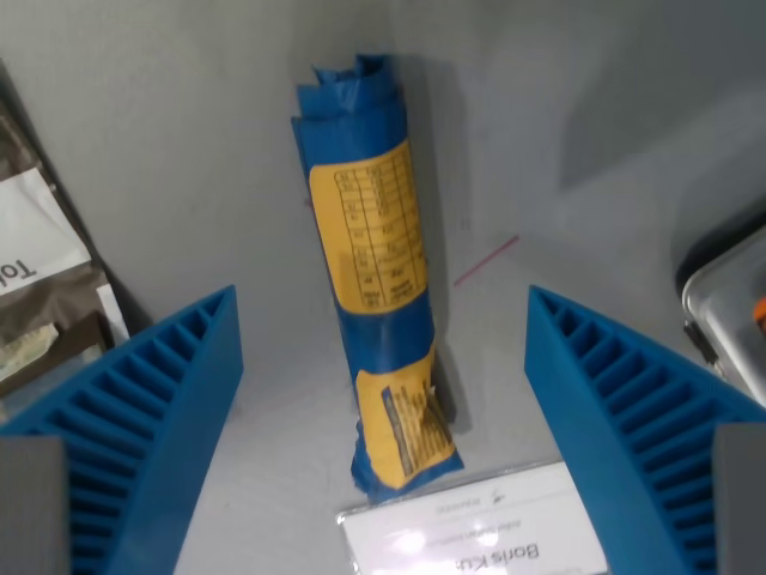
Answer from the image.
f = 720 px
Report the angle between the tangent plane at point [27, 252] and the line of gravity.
87 deg
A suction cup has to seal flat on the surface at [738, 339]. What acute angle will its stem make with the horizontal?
89 deg
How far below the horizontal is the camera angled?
68 deg
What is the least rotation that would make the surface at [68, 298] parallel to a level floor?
13 deg
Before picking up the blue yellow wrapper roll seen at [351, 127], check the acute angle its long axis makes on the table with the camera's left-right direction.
80 deg
